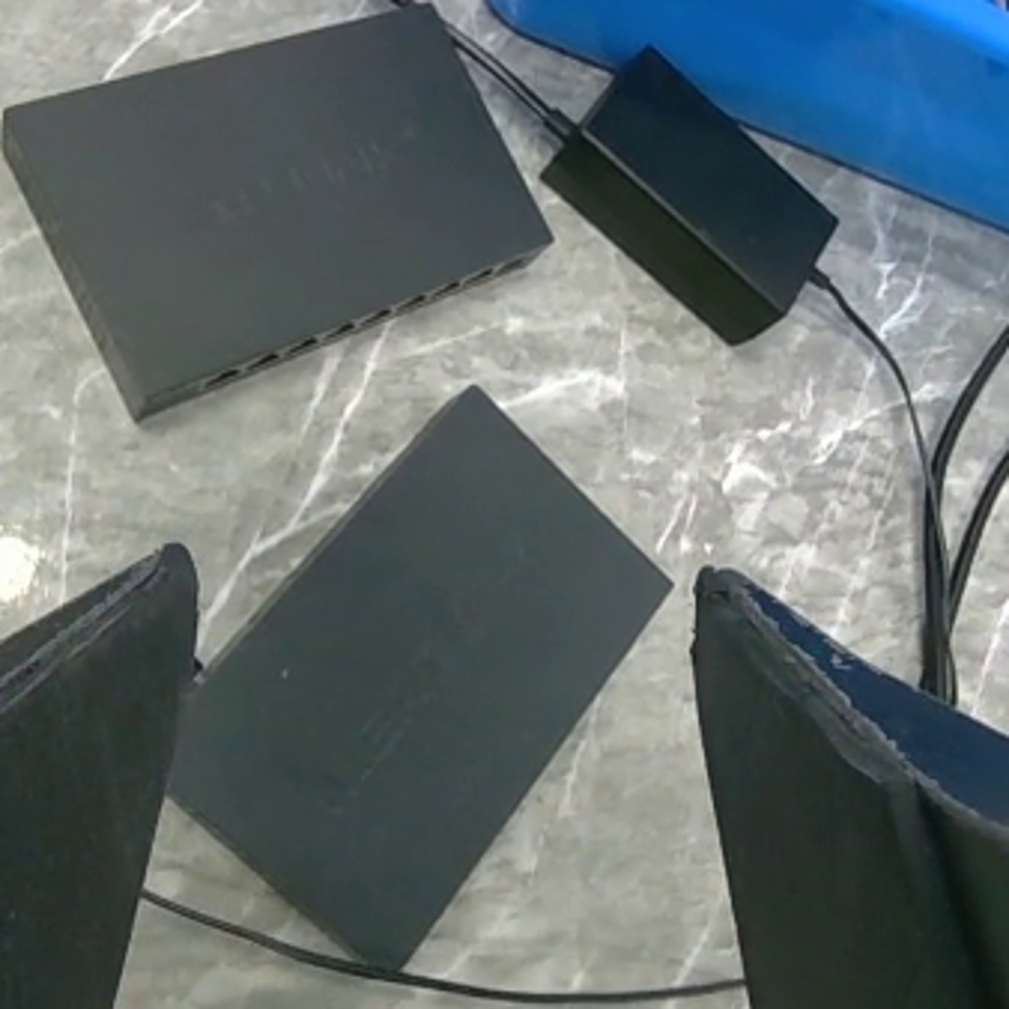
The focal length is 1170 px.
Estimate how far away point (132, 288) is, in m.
0.354
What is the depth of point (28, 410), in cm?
35.6
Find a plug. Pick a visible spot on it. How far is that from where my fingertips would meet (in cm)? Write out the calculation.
Where the fingertips would meet: at (441, 588), depth ≈ 14.9 cm
Plug: at (661, 171), depth ≈ 43.3 cm
Forward = object depth - fingertip depth = 43.3 - 14.9 = 28.4 cm
Right of the fingertips ≈ 7.0 cm
Down from the fingertips ≈ -12.0 cm
Distance = √(forward² + right² + down²) = √(28.4² + 7.0² + (-12.0)²) = 31.6 cm
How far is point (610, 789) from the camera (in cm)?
40.3
